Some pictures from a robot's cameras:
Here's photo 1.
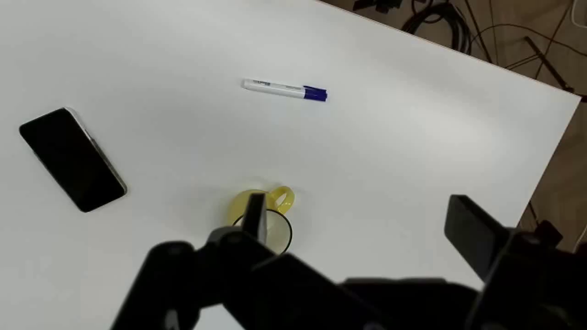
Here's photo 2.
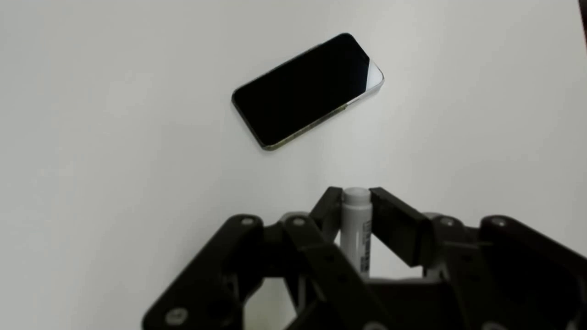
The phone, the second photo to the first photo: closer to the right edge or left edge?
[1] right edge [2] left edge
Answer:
[2]
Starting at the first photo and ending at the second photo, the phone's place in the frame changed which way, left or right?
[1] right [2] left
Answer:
[1]
